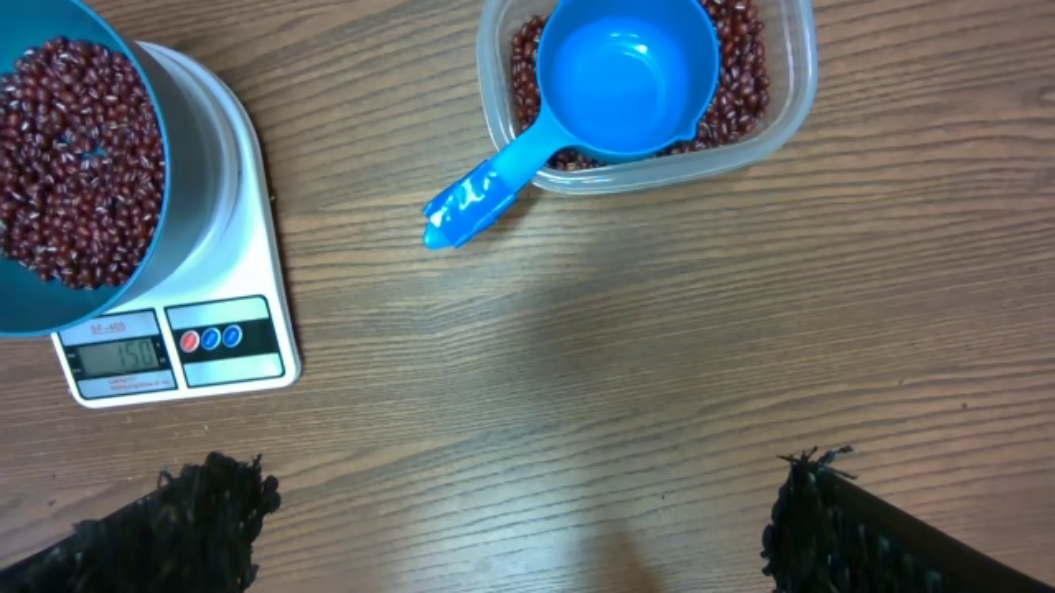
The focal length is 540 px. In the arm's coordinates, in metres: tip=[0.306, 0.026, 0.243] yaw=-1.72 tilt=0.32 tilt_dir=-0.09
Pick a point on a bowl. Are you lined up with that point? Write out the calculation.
Bowl: at (788, 32)
Where the gripper would land: (531, 304)
Gap right in the picture: about 0.125 m
Gap up in the picture: about 0.145 m
Picture right, in the arm's axes = (cos(yaw), sin(yaw)) = (cos(-1.72), sin(-1.72)) = (-0.149, -0.989)
Picture up, in the arm's axes = (-sin(yaw), cos(yaw)) = (0.989, -0.149)
Move = gap right * picture right + gap up * picture up = 0.125 * (-0.149, -0.989) + 0.145 * (0.989, -0.149) = (0.125, -0.145) m
Target = tip + move = (0.306, 0.026) + (0.125, -0.145) = (0.431, -0.119) m
Distance to move = sqrt(0.125^2 + (-0.145)^2) = 0.191 m
Lined up (within 0.02 m)? 0.191 >= 0.02, so no
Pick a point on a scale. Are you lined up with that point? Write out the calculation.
Scale: at (195, 340)
Where the gripper would land: (531, 304)
Gap right in the picture: about -0.213 m
Gap up in the picture: about -0.023 m
Picture right, in the arm's axes = (cos(yaw), sin(yaw)) = (cos(-1.72), sin(-1.72)) = (-0.149, -0.989)
Picture up, in the arm's axes = (-sin(yaw), cos(yaw)) = (0.989, -0.149)
Move = gap right * picture right + gap up * picture up = -0.213 * (-0.149, -0.989) + (-0.023) * (0.989, -0.149) = (0.009, 0.214) m
Target = tip + move = (0.306, 0.026) + (0.009, 0.214) = (0.315, 0.240) m
Distance to move = sqrt(0.009^2 + 0.214^2) = 0.214 m
Lined up (within 0.02 m)? 0.214 >= 0.02, so no
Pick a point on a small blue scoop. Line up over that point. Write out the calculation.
Small blue scoop: at (628, 50)
Where the gripper would land: (531, 304)
Gap right in the picture: about 0.051 m
Gap up in the picture: about 0.145 m
Picture right, in the arm's axes = (cos(yaw), sin(yaw)) = (cos(-1.72), sin(-1.72)) = (-0.149, -0.989)
Picture up, in the arm's axes = (-sin(yaw), cos(yaw)) = (0.989, -0.149)
Move = gap right * picture right + gap up * picture up = 0.051 * (-0.149, -0.989) + 0.145 * (0.989, -0.149) = (0.136, -0.072) m
Target = tip + move = (0.306, 0.026) + (0.136, -0.072) = (0.442, -0.046) m
Distance to move = sqrt(0.136^2 + (-0.072)^2) = 0.154 m
Already lined up (within 0.02 m)? 0.154 >= 0.02, so no
